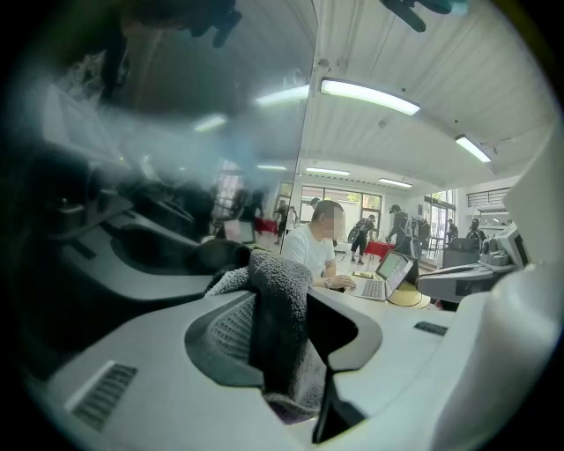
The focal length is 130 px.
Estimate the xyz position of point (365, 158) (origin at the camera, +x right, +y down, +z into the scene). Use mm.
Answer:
(2341, -1839, 3139)

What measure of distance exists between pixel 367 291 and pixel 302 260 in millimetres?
431

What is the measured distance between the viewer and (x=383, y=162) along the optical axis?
305.9 centimetres

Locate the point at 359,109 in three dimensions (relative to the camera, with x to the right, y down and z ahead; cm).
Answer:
(135.2, -196.7, 166.8)

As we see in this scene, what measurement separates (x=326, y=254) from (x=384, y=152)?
3.507 metres

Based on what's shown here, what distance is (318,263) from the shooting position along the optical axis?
90.7cm

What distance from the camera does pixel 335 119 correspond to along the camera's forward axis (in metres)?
2.045

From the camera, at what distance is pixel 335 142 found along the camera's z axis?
9.085 feet

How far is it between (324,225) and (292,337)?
0.865 m

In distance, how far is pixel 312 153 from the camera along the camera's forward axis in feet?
11.094

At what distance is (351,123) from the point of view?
2071mm

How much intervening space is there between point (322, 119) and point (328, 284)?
277.9cm

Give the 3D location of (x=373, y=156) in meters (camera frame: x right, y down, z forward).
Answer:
(2.476, -1.825, 2.951)

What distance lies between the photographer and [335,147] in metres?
2.965

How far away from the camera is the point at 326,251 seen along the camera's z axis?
38.89 inches

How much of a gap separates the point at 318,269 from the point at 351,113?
2656mm

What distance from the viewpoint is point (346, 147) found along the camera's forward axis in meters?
2.871

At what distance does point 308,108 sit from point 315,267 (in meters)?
2.539
